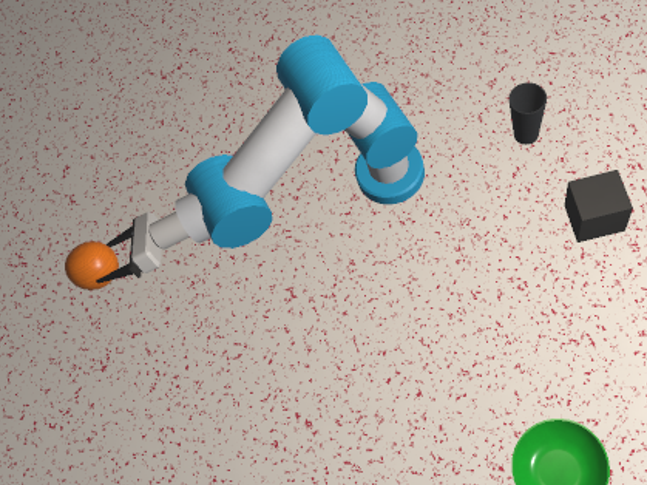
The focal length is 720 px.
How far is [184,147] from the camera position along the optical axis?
150.6cm

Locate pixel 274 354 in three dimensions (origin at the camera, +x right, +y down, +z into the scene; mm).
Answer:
(-83, 195, 1268)

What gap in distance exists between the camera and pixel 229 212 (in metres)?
1.08

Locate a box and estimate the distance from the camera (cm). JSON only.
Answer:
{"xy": [598, 206], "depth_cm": 115.3}

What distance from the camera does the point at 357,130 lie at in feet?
3.79

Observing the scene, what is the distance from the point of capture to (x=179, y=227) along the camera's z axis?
1.14m

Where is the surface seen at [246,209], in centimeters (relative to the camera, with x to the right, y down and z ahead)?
(-11.1, -4.8, 109.1)

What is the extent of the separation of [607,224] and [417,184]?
13.73 inches

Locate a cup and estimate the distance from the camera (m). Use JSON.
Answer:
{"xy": [527, 102], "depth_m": 1.297}

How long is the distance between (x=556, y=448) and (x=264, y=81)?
0.93 m

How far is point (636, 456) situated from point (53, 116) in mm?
1325

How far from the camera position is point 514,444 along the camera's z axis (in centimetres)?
110.5

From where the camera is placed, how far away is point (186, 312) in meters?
1.34

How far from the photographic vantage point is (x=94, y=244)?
1.17 m

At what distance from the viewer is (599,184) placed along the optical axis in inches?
46.01
